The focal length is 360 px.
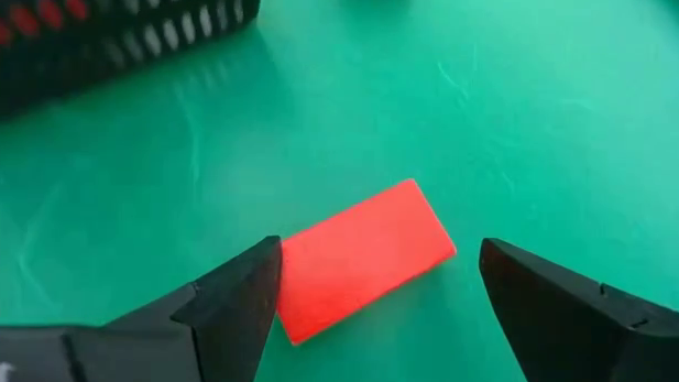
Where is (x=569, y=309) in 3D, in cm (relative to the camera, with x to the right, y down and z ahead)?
(4.5, 2.3, 6.8)

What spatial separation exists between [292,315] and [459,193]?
0.248ft

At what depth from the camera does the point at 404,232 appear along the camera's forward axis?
110 millimetres

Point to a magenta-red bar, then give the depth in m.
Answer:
(361, 259), 0.107 m

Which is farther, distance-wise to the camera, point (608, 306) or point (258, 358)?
point (258, 358)

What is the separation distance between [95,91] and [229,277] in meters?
0.101

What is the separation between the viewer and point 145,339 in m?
0.047

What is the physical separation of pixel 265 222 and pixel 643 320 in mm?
103

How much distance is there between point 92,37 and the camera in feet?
0.382

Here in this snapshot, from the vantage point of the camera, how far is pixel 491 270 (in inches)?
3.86

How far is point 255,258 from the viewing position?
0.292 feet

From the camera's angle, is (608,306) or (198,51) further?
(198,51)

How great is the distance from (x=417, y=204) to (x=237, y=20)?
0.327ft

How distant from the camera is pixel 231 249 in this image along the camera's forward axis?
0.122 m

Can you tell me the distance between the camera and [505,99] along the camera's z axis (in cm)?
14.7

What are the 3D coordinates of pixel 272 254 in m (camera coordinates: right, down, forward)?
(-0.018, 0.017, 0.096)

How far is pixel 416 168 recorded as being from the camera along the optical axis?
5.33 inches

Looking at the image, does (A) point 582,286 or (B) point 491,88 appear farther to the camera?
(B) point 491,88
